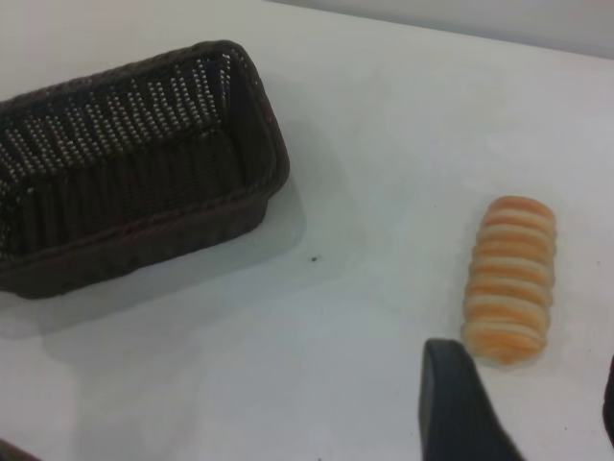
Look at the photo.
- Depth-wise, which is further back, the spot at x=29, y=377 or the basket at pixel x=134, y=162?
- the basket at pixel x=134, y=162
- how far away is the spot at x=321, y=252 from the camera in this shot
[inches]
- 20.9 inches
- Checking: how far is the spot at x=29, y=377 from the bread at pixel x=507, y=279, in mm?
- 404 millimeters
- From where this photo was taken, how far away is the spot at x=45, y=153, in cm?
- 55.9 centimeters
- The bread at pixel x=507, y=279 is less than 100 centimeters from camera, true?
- yes
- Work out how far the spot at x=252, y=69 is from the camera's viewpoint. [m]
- 0.517 meters
